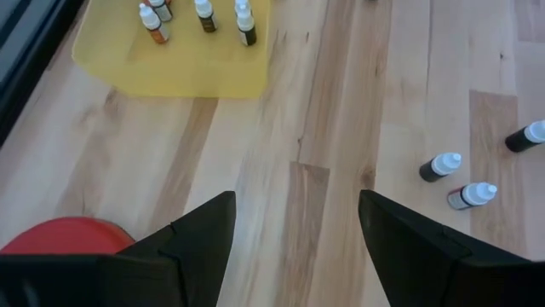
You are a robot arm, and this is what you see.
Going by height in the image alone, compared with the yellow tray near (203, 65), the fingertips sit lower.
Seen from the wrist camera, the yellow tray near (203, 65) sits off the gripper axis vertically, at 48 mm up.
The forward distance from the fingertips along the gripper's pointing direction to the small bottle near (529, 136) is 139 mm.
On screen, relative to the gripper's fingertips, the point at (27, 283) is lower.
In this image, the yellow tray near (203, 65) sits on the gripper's left.
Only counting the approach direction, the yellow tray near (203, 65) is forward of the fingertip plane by 162 mm.
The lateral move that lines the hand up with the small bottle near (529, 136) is 217 mm right.
